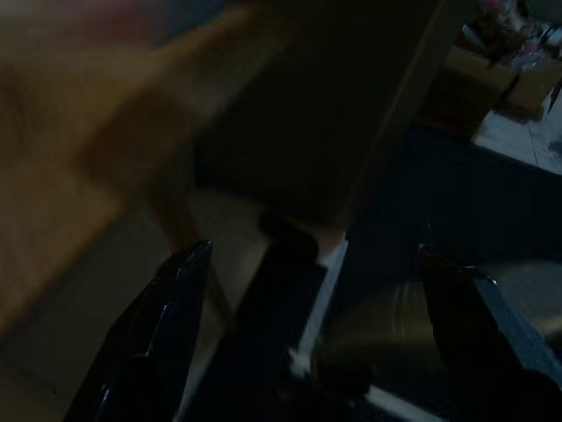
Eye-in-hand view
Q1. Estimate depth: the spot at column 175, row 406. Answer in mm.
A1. Approx. 78 millimetres.

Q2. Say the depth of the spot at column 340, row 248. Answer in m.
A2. Approx. 1.166 metres.

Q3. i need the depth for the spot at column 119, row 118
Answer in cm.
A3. Approx. 22.9 centimetres.

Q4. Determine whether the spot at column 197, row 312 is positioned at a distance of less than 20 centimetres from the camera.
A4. Yep.

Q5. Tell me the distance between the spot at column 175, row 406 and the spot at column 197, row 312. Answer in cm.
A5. Approx. 2.4 centimetres.

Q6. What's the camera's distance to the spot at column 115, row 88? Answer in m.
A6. Approx. 0.247 metres.

